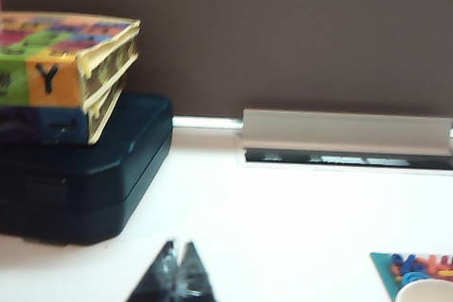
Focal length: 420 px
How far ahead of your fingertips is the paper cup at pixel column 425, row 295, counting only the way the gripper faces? 5.3 inches.
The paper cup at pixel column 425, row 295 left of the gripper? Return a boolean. False
